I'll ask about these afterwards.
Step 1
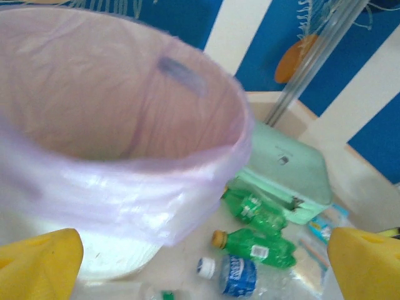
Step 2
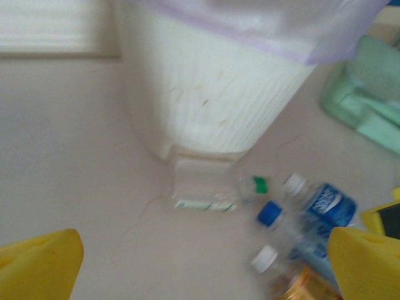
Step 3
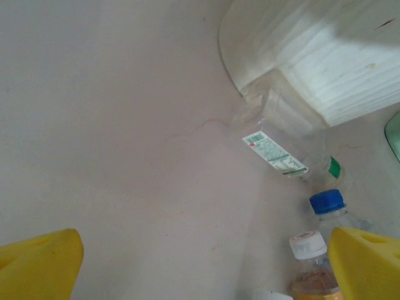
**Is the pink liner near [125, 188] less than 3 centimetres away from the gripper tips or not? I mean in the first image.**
no

